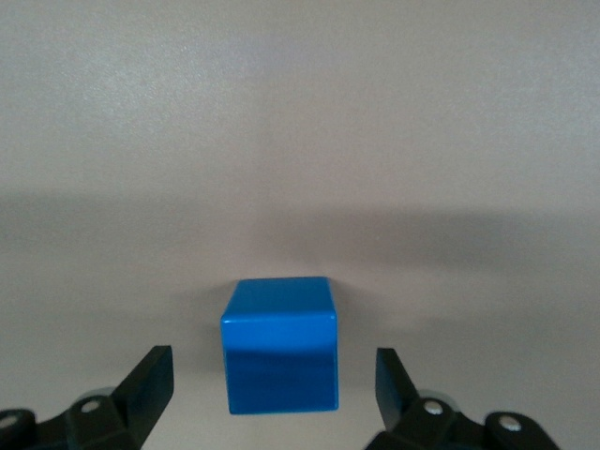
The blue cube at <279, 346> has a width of 5.0 cm.
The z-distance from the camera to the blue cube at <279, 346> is 16.0 cm.
